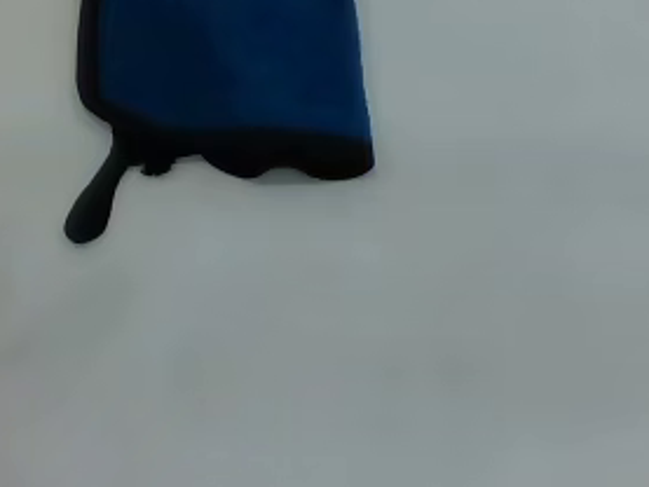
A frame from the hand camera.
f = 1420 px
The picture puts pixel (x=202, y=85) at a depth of 55 centimeters.
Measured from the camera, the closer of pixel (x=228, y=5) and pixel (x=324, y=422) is pixel (x=324, y=422).
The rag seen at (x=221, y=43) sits 56 centimeters from the camera.
